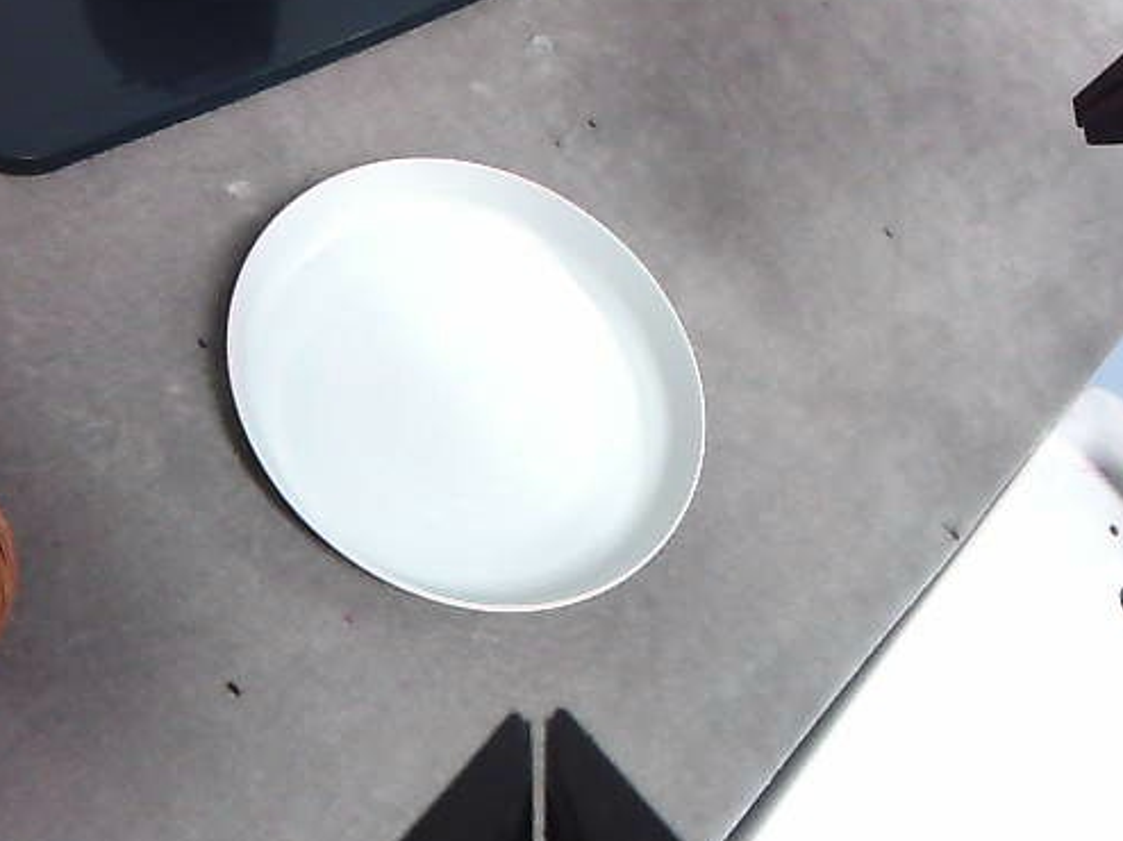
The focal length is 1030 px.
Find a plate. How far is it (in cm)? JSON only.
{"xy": [467, 382], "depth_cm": 39.9}
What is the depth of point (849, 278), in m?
0.510
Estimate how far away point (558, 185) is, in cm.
45.9
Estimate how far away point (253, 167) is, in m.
0.402
